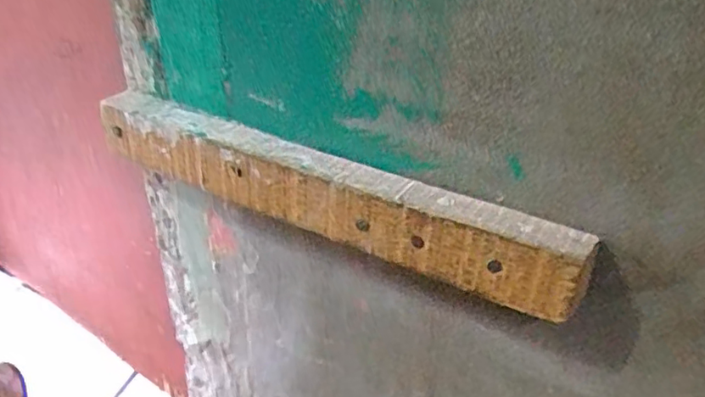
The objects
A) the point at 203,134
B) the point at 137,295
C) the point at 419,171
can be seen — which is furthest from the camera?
the point at 137,295

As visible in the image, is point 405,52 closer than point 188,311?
Yes

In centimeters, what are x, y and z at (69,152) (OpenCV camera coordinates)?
(-36.8, -6.0, 75.6)

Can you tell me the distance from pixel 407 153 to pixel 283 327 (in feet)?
0.63

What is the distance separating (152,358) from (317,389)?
430 millimetres

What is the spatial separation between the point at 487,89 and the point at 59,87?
0.58 metres

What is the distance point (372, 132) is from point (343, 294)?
0.409 ft

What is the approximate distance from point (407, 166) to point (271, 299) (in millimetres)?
170

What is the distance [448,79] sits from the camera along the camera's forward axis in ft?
0.95

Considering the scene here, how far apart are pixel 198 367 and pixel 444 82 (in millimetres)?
392

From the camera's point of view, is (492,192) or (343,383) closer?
(492,192)

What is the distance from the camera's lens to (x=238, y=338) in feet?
1.59

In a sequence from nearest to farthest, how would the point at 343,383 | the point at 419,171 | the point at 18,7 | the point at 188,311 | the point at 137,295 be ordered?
the point at 419,171, the point at 343,383, the point at 188,311, the point at 18,7, the point at 137,295

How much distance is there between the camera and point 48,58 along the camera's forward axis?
0.67m

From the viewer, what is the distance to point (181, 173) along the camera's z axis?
39.4cm

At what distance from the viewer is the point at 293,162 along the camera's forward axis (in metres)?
0.34

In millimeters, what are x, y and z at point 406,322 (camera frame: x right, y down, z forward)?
(36, 83, 386)

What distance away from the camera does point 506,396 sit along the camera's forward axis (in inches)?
14.25

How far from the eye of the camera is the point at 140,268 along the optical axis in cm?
70.1

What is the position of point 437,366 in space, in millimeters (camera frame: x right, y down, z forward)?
(57, 112, 387)

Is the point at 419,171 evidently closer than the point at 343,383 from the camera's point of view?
Yes

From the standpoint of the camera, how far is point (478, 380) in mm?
371

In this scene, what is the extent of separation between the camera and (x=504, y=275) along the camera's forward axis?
28.8 cm
